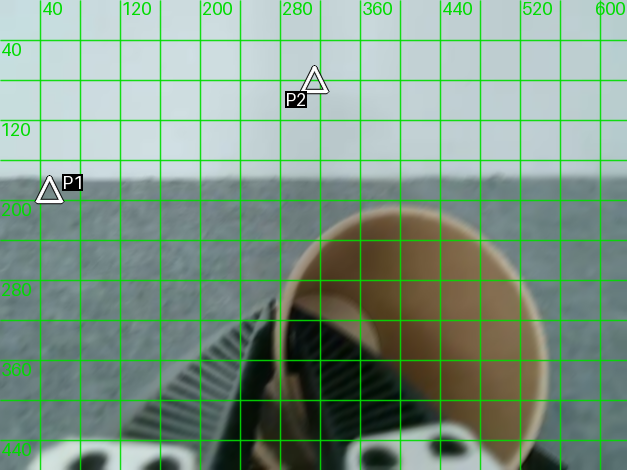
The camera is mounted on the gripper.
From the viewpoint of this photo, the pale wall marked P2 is 41.0 centimetres away.
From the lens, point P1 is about 32.2 centimetres away.
